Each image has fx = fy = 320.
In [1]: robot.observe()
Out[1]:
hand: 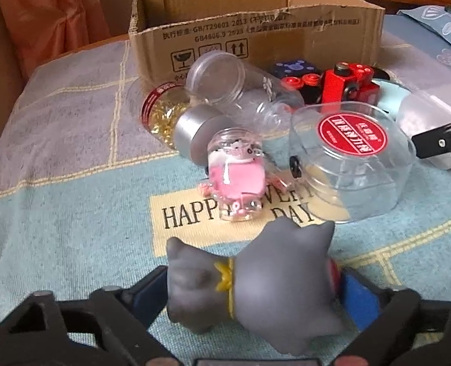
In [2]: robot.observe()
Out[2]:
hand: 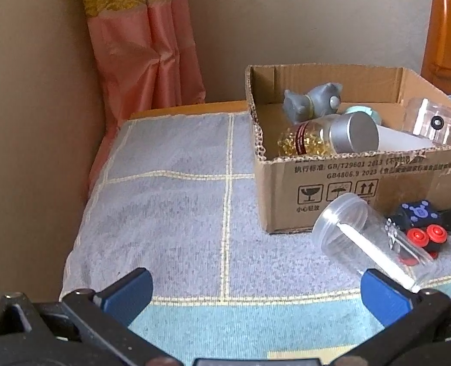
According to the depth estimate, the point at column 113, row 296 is 0.101 m from the camera.
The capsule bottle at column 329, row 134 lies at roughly 0.247 m from the camera.
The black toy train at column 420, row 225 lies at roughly 0.231 m from the camera.
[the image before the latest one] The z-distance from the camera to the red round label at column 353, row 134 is 0.183 m.
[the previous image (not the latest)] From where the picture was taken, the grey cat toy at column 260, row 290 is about 0.112 m away.
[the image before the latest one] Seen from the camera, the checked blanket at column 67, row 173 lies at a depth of 0.238 m.
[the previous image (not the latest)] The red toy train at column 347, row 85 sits 0.219 m from the camera.
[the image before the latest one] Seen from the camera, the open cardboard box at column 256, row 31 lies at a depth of 0.261 m.
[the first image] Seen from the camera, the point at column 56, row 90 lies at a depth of 0.342 m.
